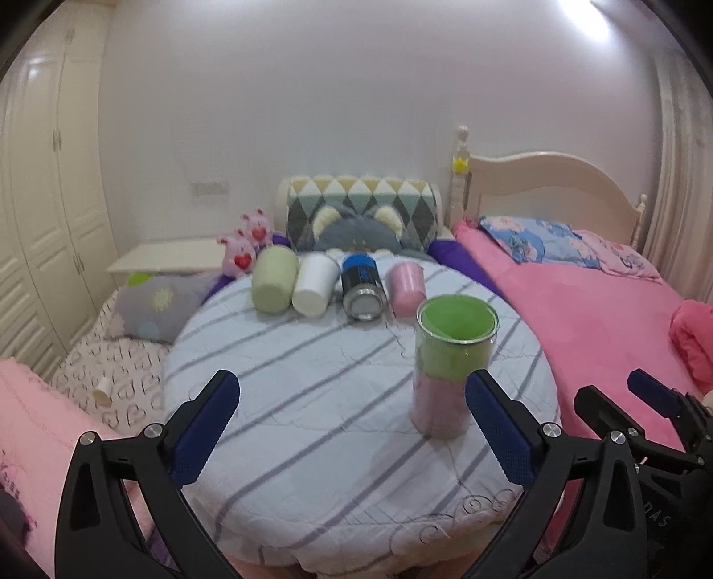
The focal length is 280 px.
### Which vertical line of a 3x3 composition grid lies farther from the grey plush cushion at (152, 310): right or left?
right

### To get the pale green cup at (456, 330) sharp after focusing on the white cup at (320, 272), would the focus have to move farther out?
no

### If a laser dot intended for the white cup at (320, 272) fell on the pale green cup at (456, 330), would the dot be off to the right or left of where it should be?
right

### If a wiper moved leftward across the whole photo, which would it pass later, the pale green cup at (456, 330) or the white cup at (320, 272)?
the white cup

